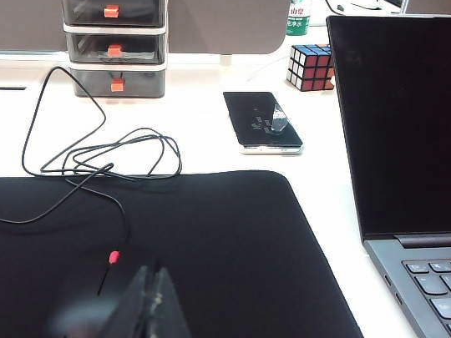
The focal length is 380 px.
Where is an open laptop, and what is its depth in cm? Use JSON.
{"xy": [393, 122], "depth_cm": 32.1}
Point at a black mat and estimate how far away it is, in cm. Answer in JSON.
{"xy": [169, 245], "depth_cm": 29.9}
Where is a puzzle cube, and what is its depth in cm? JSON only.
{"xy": [311, 68], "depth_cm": 57.3}
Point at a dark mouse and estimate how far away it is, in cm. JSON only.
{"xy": [88, 296], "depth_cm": 25.5}
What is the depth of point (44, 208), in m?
0.336
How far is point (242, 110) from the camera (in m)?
0.506
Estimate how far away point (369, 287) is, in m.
0.277
